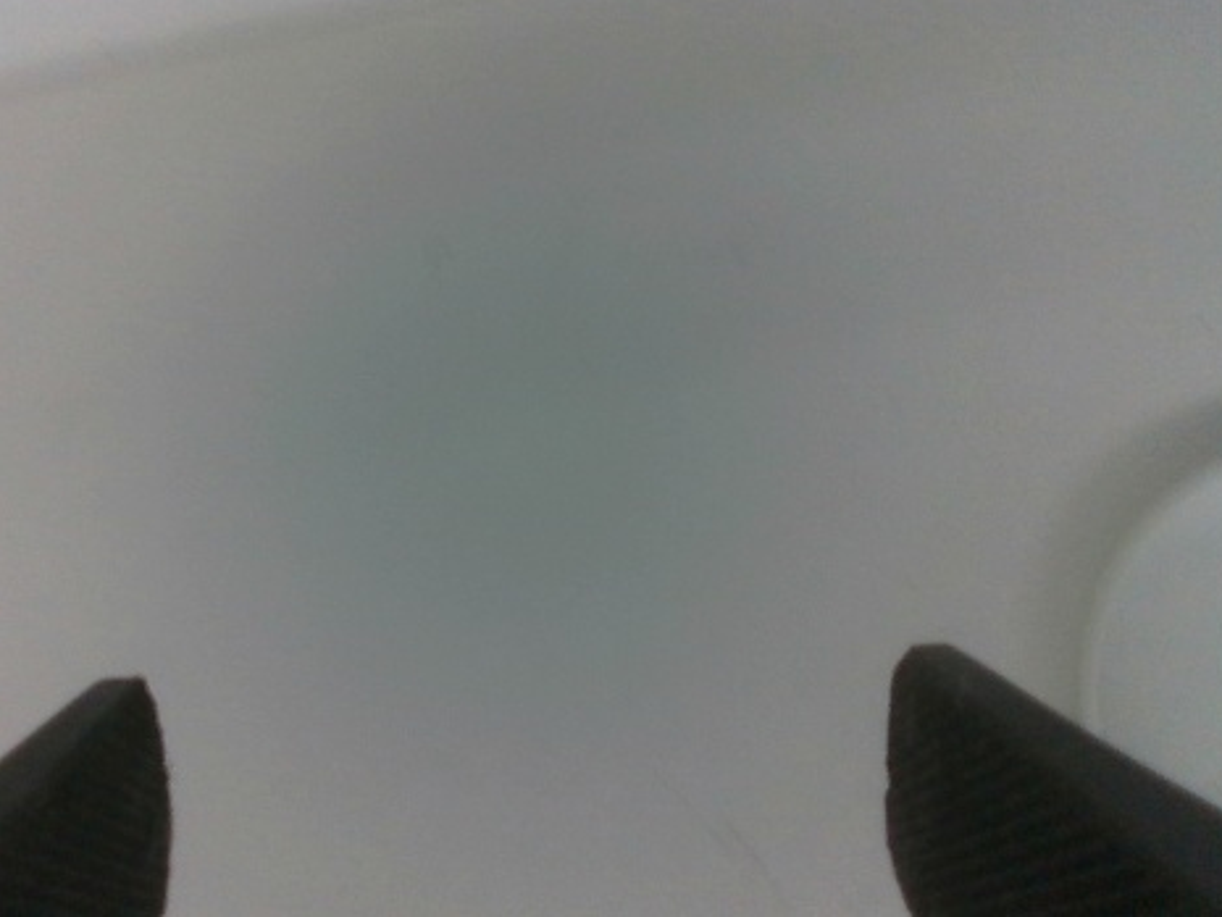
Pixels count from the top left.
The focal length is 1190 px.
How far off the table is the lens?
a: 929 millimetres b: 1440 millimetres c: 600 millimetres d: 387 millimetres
d
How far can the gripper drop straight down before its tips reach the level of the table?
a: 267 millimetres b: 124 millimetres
a
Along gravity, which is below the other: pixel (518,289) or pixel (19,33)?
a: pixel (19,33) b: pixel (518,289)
b
